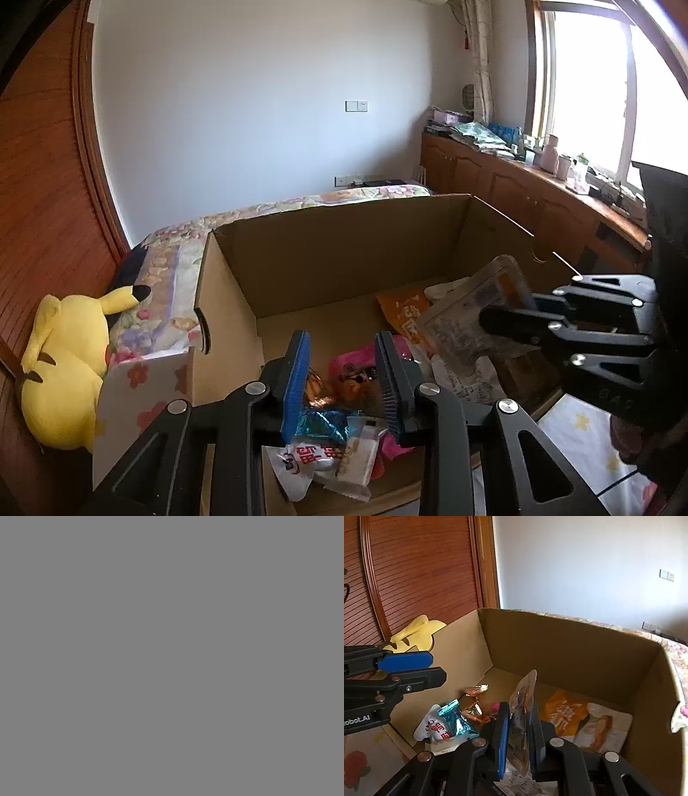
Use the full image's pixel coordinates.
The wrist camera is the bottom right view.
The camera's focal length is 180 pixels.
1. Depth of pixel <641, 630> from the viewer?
approx. 56.3 in
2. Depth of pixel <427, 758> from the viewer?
approx. 2.4 in
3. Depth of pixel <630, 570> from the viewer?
approx. 48.2 in
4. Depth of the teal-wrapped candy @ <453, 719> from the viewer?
approx. 8.3 in
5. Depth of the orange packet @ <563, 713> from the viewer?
approx. 8.4 in
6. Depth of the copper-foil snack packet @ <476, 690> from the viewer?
approx. 10.8 in
